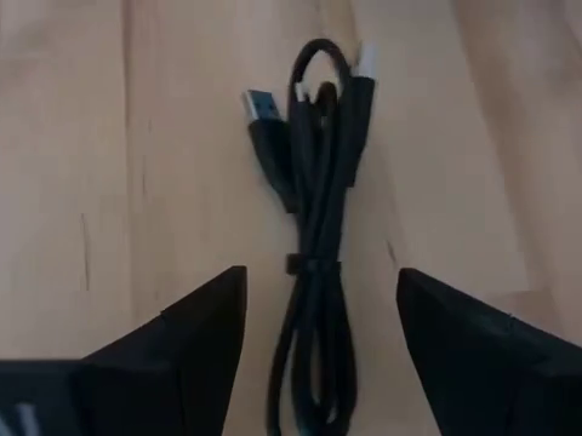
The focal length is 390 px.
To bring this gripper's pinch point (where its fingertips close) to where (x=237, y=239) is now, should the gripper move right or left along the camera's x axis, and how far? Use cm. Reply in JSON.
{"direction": "left", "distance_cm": 2.9}

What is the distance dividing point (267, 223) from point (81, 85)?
86 millimetres

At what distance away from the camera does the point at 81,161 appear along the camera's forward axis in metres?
0.136

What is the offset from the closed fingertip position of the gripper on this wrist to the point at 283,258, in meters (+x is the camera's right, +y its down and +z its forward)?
(-0.013, -0.007, 0.021)

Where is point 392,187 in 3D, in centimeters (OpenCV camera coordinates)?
(3.6, -1.1, 13.8)

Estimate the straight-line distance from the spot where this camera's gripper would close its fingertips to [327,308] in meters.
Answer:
0.009

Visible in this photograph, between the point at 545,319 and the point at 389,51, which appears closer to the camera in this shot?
the point at 545,319

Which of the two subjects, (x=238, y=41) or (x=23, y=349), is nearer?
(x=23, y=349)

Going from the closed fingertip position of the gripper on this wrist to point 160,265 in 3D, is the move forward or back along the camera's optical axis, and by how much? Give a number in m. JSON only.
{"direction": "forward", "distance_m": 0.018}

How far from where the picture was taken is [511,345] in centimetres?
6.4

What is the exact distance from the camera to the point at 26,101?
0.463 feet

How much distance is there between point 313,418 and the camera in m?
0.110

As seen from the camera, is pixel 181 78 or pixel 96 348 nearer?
pixel 96 348

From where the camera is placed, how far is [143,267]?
0.127 metres

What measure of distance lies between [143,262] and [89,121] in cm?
5.6

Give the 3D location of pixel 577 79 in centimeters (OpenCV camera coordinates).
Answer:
(11.4, -5.5, 15.4)

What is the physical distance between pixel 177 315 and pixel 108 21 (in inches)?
5.19

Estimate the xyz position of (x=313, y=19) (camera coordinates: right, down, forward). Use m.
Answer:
(0.009, -0.079, 0.156)

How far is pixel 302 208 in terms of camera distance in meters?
0.122

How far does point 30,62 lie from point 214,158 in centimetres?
7.9

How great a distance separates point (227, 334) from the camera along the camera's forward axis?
83 mm

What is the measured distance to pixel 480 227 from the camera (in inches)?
5.35

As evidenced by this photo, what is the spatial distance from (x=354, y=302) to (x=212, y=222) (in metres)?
0.054

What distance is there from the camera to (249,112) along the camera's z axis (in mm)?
138

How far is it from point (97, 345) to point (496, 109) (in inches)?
6.40
